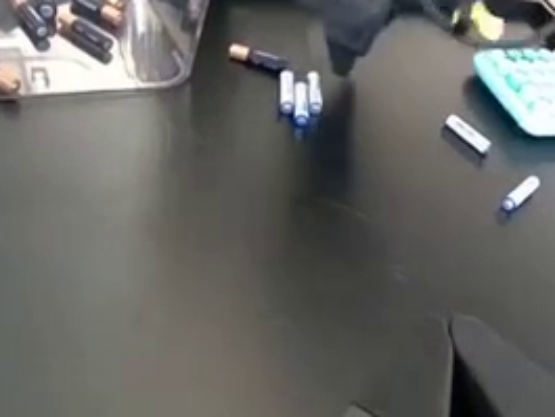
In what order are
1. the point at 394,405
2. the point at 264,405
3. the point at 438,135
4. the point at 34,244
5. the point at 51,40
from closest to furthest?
the point at 394,405 < the point at 264,405 < the point at 34,244 < the point at 51,40 < the point at 438,135

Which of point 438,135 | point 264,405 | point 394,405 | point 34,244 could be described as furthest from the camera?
point 438,135

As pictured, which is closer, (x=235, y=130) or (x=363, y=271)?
(x=363, y=271)

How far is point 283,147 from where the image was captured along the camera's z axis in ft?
1.549

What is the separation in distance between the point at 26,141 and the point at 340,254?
0.196 meters

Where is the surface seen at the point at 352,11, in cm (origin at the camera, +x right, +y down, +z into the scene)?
(4.7, -12.0, 41.9)

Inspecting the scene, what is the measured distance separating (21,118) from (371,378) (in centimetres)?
26.6

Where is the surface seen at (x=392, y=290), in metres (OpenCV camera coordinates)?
(0.068, 0.048, 0.392)

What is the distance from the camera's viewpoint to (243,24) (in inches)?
22.92

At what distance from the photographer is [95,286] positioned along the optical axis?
14.22 inches

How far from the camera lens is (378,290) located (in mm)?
390

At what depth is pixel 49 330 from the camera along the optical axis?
1.107 ft

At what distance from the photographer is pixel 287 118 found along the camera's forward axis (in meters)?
0.498

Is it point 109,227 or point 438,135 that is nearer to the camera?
point 109,227

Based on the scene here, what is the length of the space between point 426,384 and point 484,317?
335 millimetres

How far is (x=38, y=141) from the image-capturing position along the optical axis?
17.03 inches

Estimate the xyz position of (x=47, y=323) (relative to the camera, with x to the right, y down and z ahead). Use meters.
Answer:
(-0.106, 0.055, 0.340)

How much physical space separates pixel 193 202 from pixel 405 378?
34.6cm

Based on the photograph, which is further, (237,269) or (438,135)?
(438,135)

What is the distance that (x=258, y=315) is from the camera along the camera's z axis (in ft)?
1.193

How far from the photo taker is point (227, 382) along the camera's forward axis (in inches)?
13.03

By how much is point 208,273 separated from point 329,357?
0.266ft

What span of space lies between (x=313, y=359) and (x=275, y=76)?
0.259m
